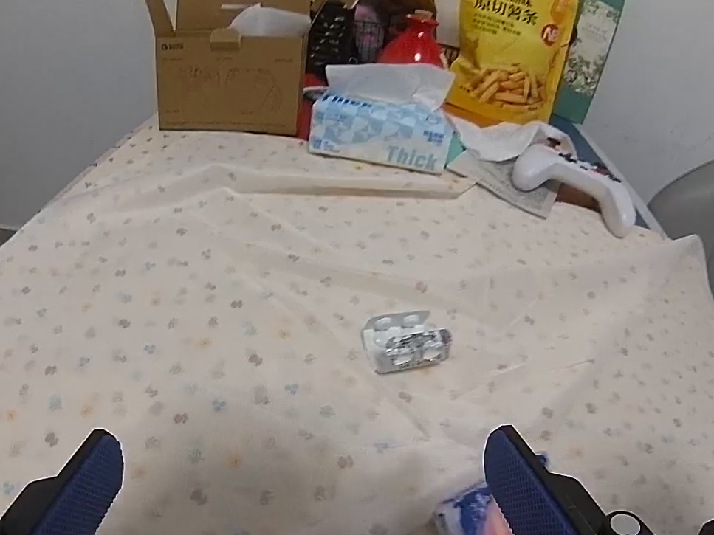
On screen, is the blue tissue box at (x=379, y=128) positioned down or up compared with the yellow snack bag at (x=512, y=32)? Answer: down
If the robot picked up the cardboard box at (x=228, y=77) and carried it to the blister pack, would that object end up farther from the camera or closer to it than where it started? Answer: closer
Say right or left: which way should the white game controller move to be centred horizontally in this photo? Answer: left
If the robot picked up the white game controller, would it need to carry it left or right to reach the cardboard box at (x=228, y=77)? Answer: left
